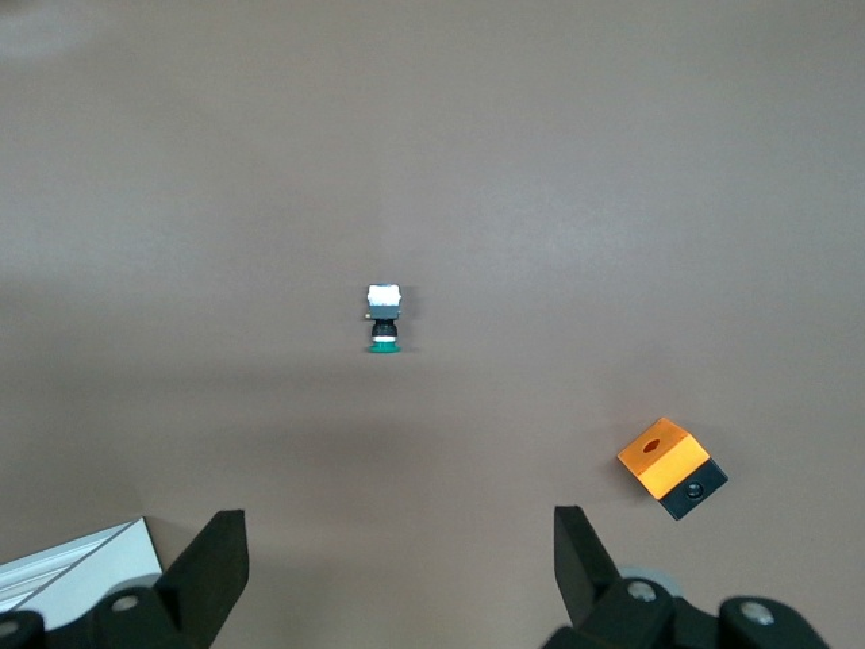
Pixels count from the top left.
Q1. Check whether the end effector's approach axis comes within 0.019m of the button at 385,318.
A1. Nope.

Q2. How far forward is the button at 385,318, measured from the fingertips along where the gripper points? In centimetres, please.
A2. 43.0

